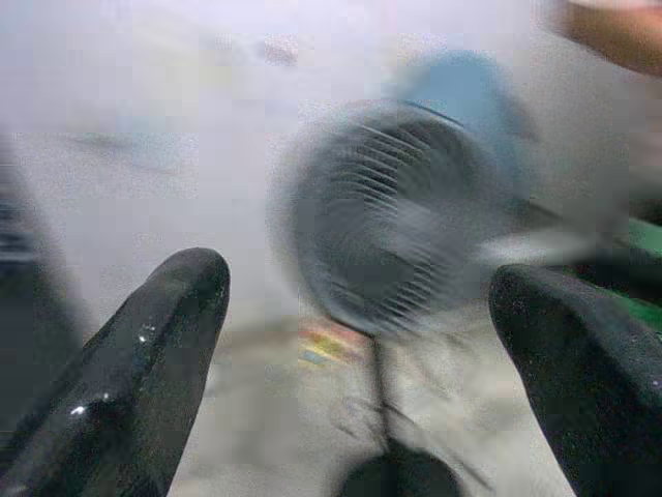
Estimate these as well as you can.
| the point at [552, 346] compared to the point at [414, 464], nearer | the point at [552, 346] |
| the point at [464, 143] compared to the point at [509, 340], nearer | the point at [509, 340] |
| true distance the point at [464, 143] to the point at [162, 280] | 45.4 cm |
